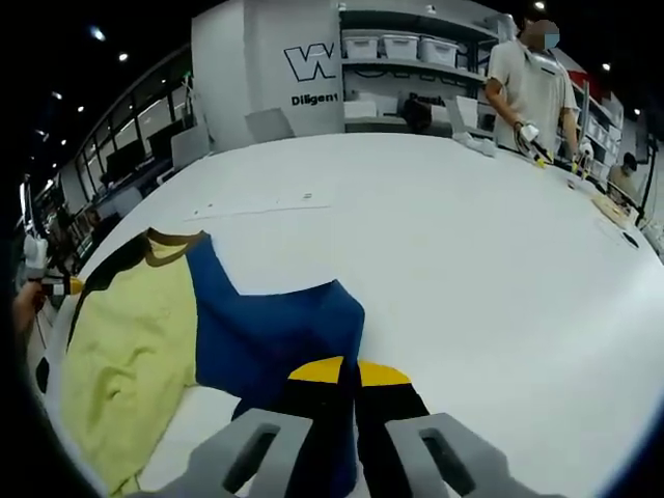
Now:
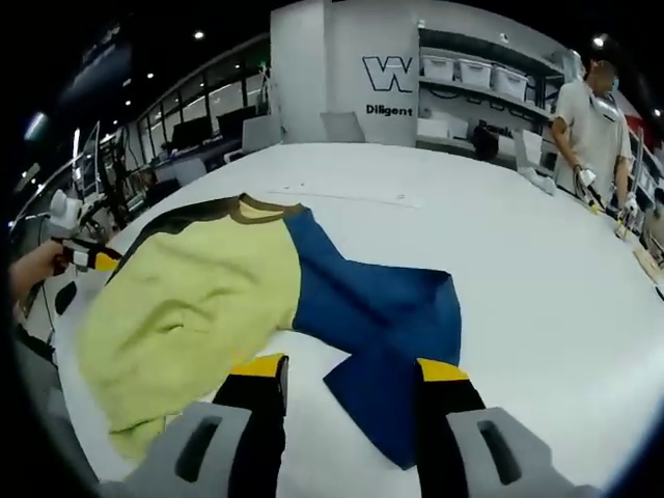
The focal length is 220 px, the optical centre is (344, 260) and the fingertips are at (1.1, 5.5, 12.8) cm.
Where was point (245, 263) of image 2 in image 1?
[154, 315]
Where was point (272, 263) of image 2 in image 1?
[175, 311]
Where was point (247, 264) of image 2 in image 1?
[156, 316]
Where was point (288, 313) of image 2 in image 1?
[190, 368]
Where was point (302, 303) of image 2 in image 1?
[200, 355]
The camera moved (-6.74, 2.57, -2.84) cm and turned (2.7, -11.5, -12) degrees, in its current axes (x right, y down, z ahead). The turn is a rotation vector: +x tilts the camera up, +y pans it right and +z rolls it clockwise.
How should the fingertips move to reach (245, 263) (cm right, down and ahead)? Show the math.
Match in image 1: (154, 315)
Lens distortion: too large to triangulate
Estimated depth ≈ 23.4 cm
Right of the camera ≈ -11.4 cm
Down from the camera ≈ 0.3 cm
Offset = (right, down, depth) − fingertips = (-11.4, 0.3, 23.4) − (1.1, 5.5, 12.8) = (-12.5, -5.2, 10.6) cm
Is that point where the fingertips would close? no
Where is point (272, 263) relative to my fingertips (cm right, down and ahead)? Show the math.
Match in image 1: (175, 311)
Lens distortion: too large to triangulate
Estimated depth ≈ 23.2 cm
Right of the camera ≈ -7.9 cm
Down from the camera ≈ 0.3 cm
Offset = (right, down, depth) − fingertips = (-7.9, 0.3, 23.2) − (1.1, 5.5, 12.8) = (-9.0, -5.2, 10.4) cm
Is that point where the fingertips would close? no
